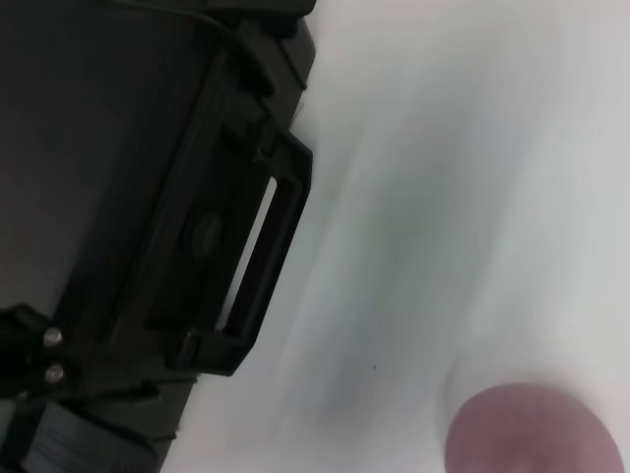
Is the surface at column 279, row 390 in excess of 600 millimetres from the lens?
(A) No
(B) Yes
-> A
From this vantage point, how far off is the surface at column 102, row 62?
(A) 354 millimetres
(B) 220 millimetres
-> B
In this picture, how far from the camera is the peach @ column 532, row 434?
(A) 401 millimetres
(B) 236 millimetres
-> B
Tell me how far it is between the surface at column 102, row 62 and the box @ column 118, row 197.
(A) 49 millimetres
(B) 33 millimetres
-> A
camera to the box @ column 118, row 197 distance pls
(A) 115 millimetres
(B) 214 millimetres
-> B
